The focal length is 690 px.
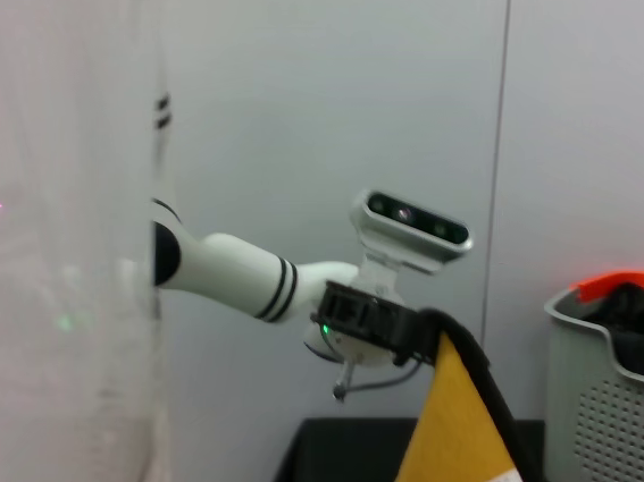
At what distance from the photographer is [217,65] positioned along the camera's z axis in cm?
73.9

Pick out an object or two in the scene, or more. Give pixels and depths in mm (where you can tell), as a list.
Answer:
- towel [451,447]
- storage box [616,396]: 623 mm

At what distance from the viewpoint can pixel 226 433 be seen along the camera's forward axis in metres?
0.842

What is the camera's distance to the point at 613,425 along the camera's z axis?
63.0 centimetres

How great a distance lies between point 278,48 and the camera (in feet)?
2.422

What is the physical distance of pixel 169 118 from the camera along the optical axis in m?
0.748

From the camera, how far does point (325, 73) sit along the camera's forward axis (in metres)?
0.747

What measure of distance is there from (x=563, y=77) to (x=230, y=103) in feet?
1.203

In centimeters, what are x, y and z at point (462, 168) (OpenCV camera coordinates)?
(16.0, -8.3, 78.0)

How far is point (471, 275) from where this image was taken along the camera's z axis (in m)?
0.815

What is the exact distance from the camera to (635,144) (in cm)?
77.9

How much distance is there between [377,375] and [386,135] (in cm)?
28.8

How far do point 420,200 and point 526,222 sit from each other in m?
0.128

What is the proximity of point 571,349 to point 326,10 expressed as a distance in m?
0.424

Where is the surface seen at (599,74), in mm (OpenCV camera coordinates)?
(304, -183, 758)
